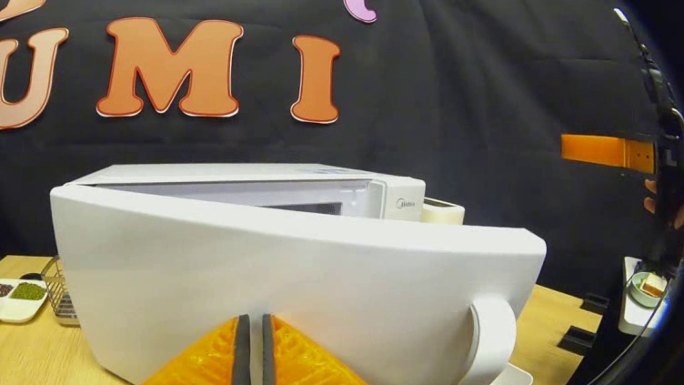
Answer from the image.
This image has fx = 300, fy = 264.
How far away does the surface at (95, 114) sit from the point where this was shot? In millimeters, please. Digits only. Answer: 491
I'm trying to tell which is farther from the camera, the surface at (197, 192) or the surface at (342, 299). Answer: surface at (197, 192)
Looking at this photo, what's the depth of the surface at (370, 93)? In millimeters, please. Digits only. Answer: 976
